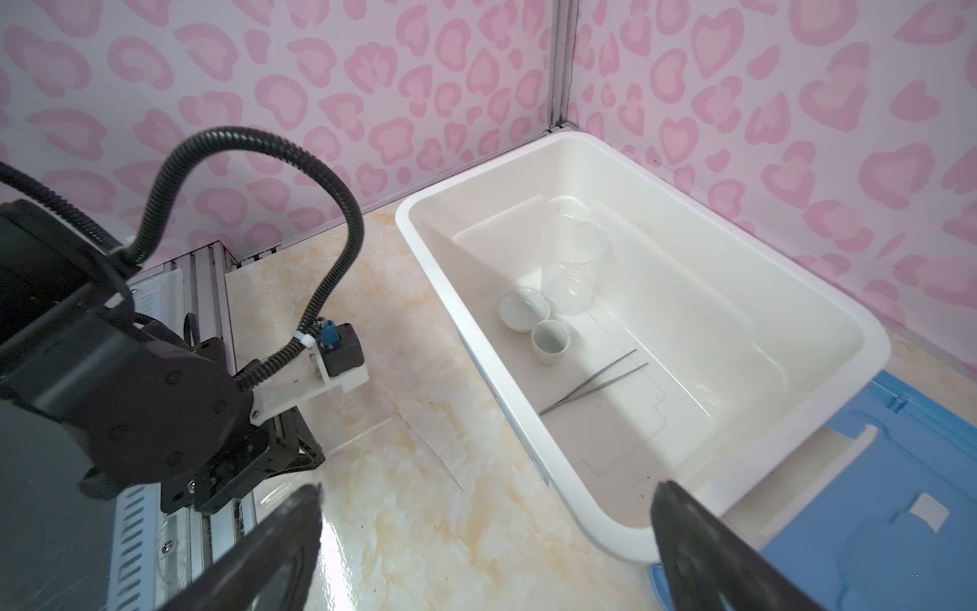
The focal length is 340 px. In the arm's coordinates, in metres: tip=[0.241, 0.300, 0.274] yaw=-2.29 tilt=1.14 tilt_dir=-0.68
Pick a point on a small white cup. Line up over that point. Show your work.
Small white cup: at (551, 336)
Going straight down, the gripper lands at: (511, 566)
Gap right in the picture ≈ 0.061 m
Gap up in the picture ≈ 0.207 m
Picture right, in the arm's axes = (cos(yaw), sin(yaw)) = (cos(-2.29), sin(-2.29)) = (-0.659, -0.752)
Picture up, in the arm's axes = (-sin(yaw), cos(yaw)) = (0.752, -0.659)
Move = gap right × picture right + gap up × picture up = 0.061 × (-0.659, -0.752) + 0.207 × (0.752, -0.659) = (0.115, -0.182) m
Target = tip + move = (0.241, 0.300) + (0.115, -0.182) = (0.356, 0.118) m
Distance to move = √(0.115² + (-0.182)²) = 0.215 m
Lined up already (within 0.02 m)? 0.215 ≥ 0.02, so no
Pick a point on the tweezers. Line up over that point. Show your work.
Tweezers: at (568, 397)
Going straight down, the gripper lands at: (511, 566)
Gap right in the picture ≈ 0.072 m
Gap up in the picture ≈ 0.143 m
Picture right, in the arm's axes = (cos(yaw), sin(yaw)) = (cos(-2.29), sin(-2.29)) = (-0.659, -0.752)
Picture up, in the arm's axes = (-sin(yaw), cos(yaw)) = (0.752, -0.659)
Move = gap right × picture right + gap up × picture up = 0.072 × (-0.659, -0.752) + 0.143 × (0.752, -0.659) = (0.060, -0.148) m
Target = tip + move = (0.241, 0.300) + (0.060, -0.148) = (0.301, 0.152) m
Distance to move = √(0.060² + (-0.148)²) = 0.160 m
Lined up already (within 0.02 m)? 0.160 ≥ 0.02, so no
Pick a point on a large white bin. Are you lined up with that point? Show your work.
Large white bin: at (761, 349)
Going straight down, the gripper lands at: (511, 566)
Gap right in the picture ≈ 0.221 m
Gap up in the picture ≈ 0.130 m
Picture right, in the arm's axes = (cos(yaw), sin(yaw)) = (cos(-2.29), sin(-2.29)) = (-0.659, -0.752)
Picture up, in the arm's axes = (-sin(yaw), cos(yaw)) = (0.752, -0.659)
Move = gap right × picture right + gap up × picture up = 0.221 × (-0.659, -0.752) + 0.130 × (0.752, -0.659) = (-0.048, -0.252) m
Target = tip + move = (0.241, 0.300) + (-0.048, -0.252) = (0.193, 0.048) m
Distance to move = √((-0.048)² + (-0.252)²) = 0.257 m
Lined up (within 0.02 m)? 0.257 ≥ 0.02, so no
